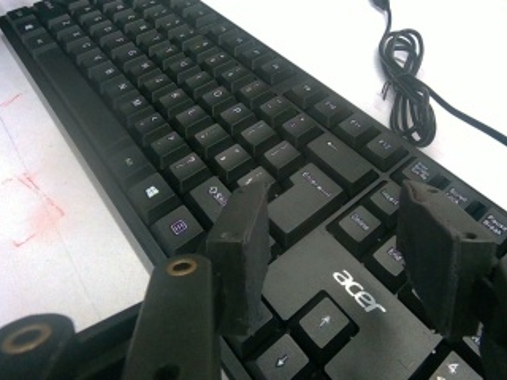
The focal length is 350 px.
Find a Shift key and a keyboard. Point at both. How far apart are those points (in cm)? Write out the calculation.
Shift key: at (312, 200), depth ≈ 14.9 cm
Keyboard: at (195, 116), depth ≈ 18.0 cm
Difference in the image plane ≈ 7.4 cm
Depth difference = 18.0 - 14.9 = 3.1 cm
Straight-line distance = √(difference in the image plane² + depth difference²) = √(7.4² + 3.1²) = 8.0 cm
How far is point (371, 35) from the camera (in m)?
0.273
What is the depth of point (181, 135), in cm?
17.9
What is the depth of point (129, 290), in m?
0.146
